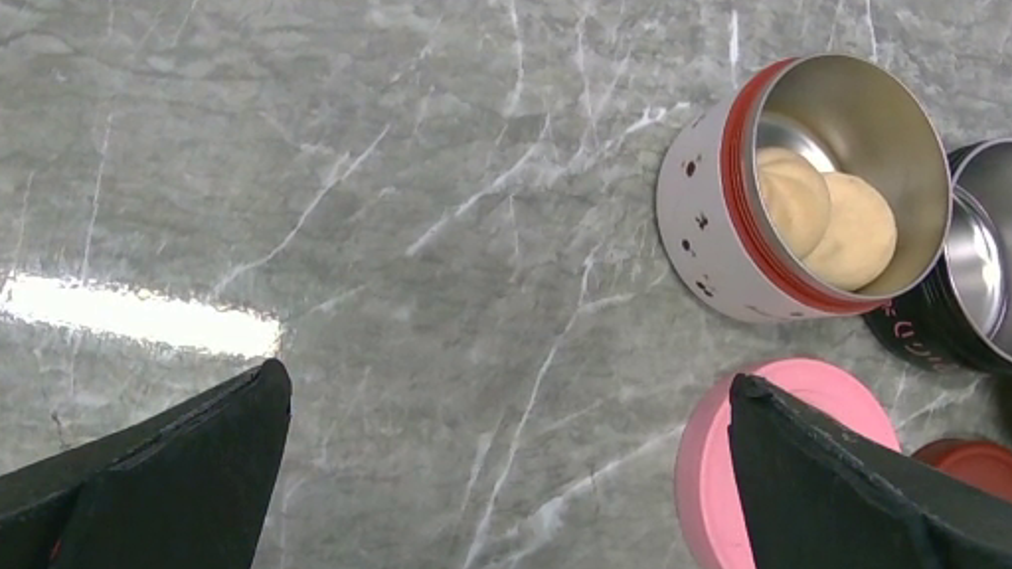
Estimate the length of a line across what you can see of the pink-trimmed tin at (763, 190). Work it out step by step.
Real size ~ 13.2 cm
Opposite edges: (656, 199), (950, 176)
Size in pixels = sqrt((950 - 656)**2 + (199 - 176)**2) = 295 px
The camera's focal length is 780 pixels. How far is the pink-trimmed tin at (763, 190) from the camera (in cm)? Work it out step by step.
Distance = focal length * real size / size in pixels = 780 * 13.2 / 295 = 34.9 cm
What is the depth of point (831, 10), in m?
0.445
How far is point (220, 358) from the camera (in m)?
0.302
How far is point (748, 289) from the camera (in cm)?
34.2
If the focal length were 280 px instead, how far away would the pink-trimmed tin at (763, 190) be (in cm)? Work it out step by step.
Distance = focal length * real size / size in pixels = 280 * 13.2 / 295 = 12.5 cm
